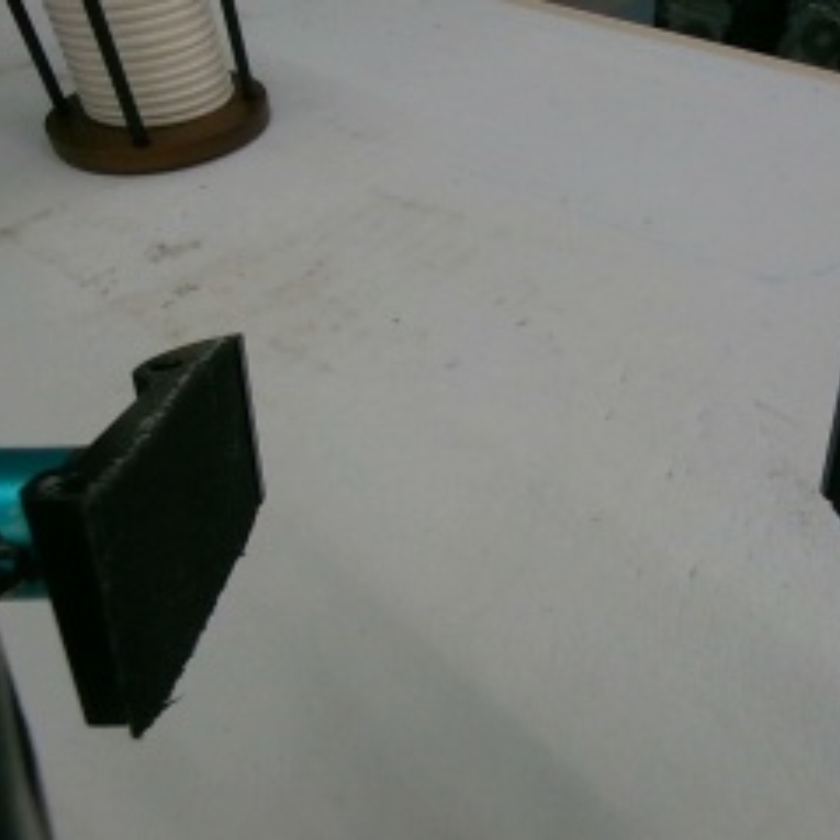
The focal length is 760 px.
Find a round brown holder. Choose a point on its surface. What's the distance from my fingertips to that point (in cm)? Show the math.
Where the fingertips would meet: at (542, 463), depth ≈ 11.2 cm
Round brown holder: at (92, 148), depth ≈ 34.7 cm
Ahead = object depth - fingertip depth = 34.7 - 11.2 = 23.5 cm
Right of the fingertips ≈ -18.7 cm
Down from the fingertips ≈ -13.1 cm
Straight-line distance = √(ahead² + right² + down²) = √(23.5² + (-18.7)² + (-13.1)²) = 32.8 cm
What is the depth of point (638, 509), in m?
0.211
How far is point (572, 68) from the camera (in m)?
0.435
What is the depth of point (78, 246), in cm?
30.8
